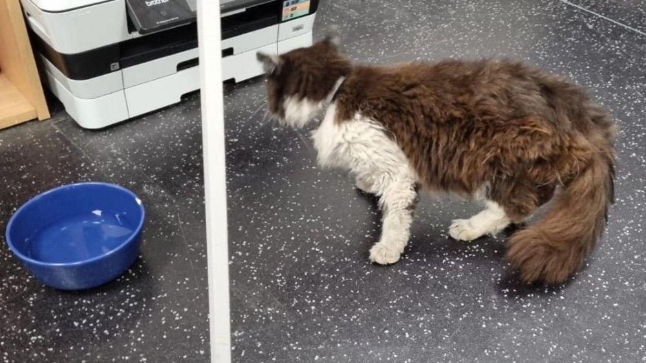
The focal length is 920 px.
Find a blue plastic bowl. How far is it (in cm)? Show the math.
Position in the image: (77, 234)
Edge pixels: (9, 247), (142, 221)
Size in pixels = √((142 - 9)² + (247 - 221)²) = 136 px
Real size ≈ 19.6 cm
Depth = focal length · real size / size in pixels = 920 · 19.6 / 136 = 132.6 cm
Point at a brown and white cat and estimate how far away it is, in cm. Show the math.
Position in the image: (460, 147)
Edge pixels: (258, 57), (612, 199)
Size in pixels = √((612 - 258)² + (199 - 57)²) = 381 px
Real size ≈ 54.1 cm
Depth = focal length · real size / size in pixels = 920 · 54.1 / 381 = 130.6 cm
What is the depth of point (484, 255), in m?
1.398
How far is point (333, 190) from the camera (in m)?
1.500
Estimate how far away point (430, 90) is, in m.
1.295
